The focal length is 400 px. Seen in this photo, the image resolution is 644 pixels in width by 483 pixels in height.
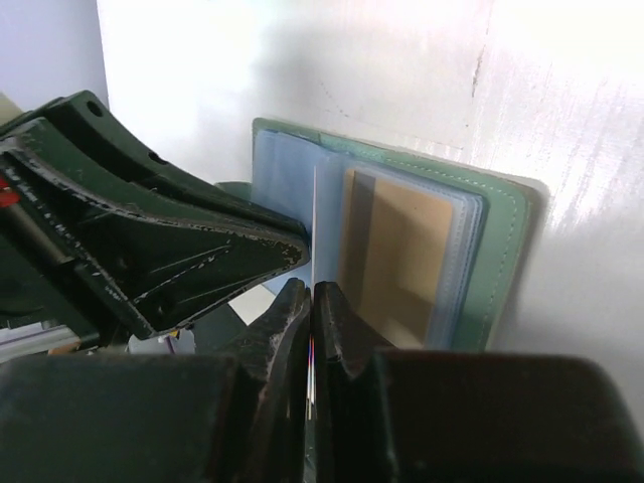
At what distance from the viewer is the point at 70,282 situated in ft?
0.538

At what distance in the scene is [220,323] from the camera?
1.116 ft

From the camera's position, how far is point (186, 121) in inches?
12.62

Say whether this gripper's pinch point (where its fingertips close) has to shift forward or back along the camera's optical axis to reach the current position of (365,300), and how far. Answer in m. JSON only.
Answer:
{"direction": "forward", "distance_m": 0.023}

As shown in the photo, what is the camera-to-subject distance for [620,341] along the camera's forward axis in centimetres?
10.0

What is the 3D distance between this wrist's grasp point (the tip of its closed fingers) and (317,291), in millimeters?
25

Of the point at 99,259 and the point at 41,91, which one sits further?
the point at 41,91

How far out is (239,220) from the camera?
0.179 m

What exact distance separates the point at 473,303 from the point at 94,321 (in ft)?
0.502

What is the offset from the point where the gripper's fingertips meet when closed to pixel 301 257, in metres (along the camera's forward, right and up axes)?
(0.042, -0.006, 0.010)

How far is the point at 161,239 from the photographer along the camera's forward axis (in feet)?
0.557

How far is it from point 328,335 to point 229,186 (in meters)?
0.169

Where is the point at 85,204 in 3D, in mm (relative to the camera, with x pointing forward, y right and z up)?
(155, -93, 13)

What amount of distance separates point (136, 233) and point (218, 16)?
159 millimetres

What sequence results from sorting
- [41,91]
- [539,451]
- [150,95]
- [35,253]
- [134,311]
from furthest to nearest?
[41,91] → [150,95] → [134,311] → [35,253] → [539,451]

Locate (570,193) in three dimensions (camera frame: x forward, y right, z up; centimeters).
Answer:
(10.4, 6.7, 1.2)

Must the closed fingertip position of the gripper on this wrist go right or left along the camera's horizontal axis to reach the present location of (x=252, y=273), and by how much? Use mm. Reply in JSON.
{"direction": "left", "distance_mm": 29}

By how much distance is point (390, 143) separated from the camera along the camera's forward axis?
152 mm

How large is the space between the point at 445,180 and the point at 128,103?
45.8 cm

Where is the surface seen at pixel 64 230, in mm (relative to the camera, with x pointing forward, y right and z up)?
(149, -97, 3)

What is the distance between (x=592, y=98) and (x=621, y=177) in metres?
0.021

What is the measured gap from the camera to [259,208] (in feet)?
0.638

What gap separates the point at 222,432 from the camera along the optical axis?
0.102 ft

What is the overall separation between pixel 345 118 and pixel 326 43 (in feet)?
0.112

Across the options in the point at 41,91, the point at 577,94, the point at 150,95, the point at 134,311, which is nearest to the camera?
the point at 577,94

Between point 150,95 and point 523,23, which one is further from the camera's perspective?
point 150,95
